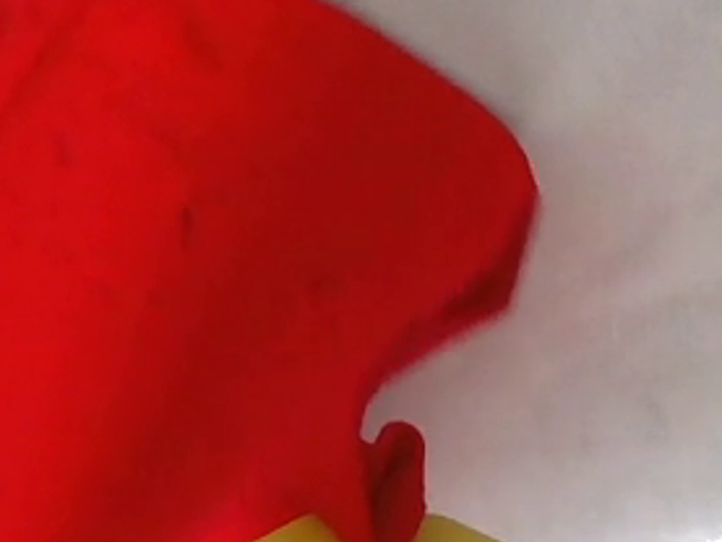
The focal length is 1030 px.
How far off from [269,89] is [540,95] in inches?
2.42

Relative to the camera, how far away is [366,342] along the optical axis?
0.240m

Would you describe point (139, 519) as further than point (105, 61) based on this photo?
Yes

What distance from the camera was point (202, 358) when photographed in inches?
10.19

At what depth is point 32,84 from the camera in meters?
0.253

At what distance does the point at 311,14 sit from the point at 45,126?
8.0 cm

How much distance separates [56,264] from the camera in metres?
0.268

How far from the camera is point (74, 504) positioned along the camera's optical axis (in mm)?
290

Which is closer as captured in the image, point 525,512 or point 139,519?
point 525,512

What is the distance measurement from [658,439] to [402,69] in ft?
0.319

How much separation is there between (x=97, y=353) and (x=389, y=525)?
7.71 inches

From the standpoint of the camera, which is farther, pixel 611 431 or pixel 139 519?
pixel 139 519

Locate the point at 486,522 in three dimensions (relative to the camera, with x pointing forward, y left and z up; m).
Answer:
(0.248, -0.030, -0.059)

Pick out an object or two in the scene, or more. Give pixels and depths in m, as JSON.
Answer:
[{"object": "red t-shirt", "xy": [9, 319], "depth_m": 0.280}]

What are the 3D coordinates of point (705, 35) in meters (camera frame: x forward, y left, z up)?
(0.193, -0.066, 0.045)

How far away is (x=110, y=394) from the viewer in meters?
0.274

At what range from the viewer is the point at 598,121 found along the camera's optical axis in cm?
20.7

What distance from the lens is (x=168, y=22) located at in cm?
23.3
